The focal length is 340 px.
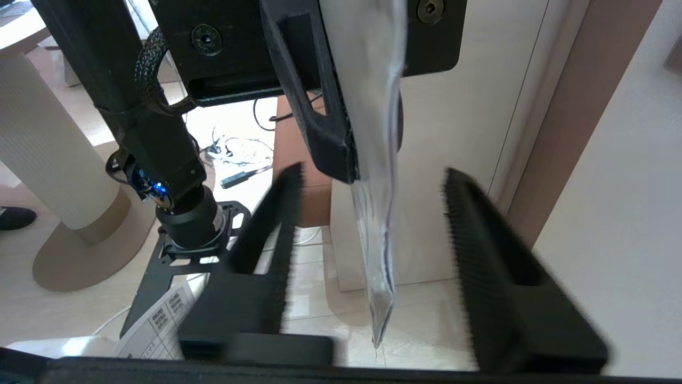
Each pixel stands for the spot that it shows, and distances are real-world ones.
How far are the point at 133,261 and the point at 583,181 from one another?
4.154ft

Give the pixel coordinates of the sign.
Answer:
(373, 223)

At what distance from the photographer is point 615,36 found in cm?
52.6

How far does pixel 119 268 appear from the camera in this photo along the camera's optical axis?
112.4 centimetres

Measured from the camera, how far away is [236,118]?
1.663 metres

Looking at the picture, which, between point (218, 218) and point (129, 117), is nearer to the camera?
point (129, 117)

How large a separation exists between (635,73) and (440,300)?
2.577 ft

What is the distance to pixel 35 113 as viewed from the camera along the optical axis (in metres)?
0.965

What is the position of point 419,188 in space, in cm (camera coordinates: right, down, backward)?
(17.0, -1.0, -78.1)

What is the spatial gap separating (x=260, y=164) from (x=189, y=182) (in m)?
0.978

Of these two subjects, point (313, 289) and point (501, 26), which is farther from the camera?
point (313, 289)

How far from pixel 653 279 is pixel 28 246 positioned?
67.76 inches

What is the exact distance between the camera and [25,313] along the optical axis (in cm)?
105.5

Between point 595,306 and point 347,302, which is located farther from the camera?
point 347,302

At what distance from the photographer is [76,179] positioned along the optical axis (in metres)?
1.089

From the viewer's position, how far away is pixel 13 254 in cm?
123.3

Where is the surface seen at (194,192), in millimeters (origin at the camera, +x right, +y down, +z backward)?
(-208, -1, -475)

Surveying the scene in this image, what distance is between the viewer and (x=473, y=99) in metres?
0.638
